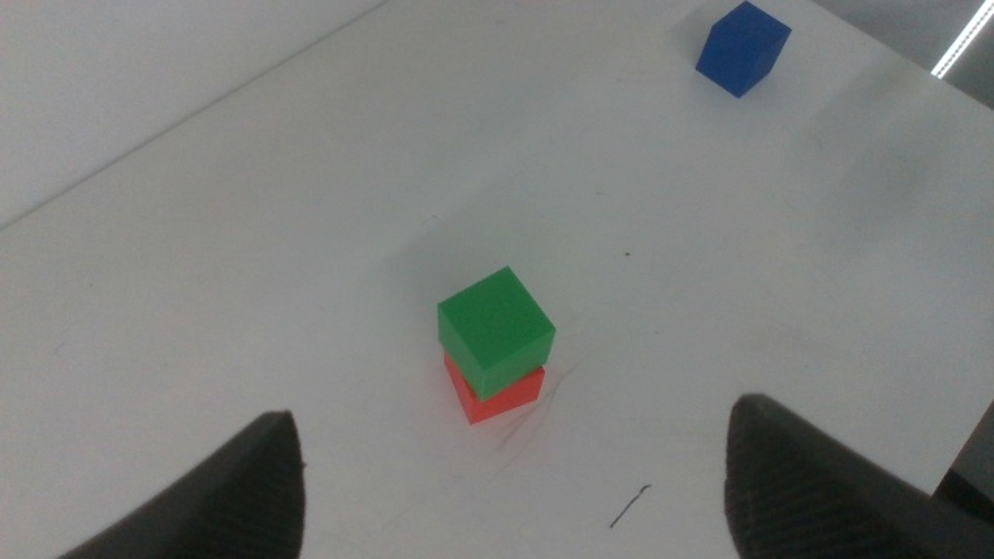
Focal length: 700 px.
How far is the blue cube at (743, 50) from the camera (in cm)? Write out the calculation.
True span: about 6.5 cm
Endpoints: (711, 30), (771, 67)
Span in pixels = sqrt((771 - 711)^2 + (67 - 30)^2) = 70 px
Distance from the camera = focal length * true span / span in pixels = 700 * 6.5 / 70 = 65.0 cm
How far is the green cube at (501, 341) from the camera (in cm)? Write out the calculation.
True span: about 6.4 cm
Endpoints: (467, 288), (522, 374)
Span in pixels = sqrt((522 - 467)^2 + (374 - 288)^2) = 102 px
Distance from the camera = focal length * true span / span in pixels = 700 * 6.4 / 102 = 43.9 cm
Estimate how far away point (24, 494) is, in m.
0.461
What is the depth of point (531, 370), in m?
0.450
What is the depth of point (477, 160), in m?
0.616
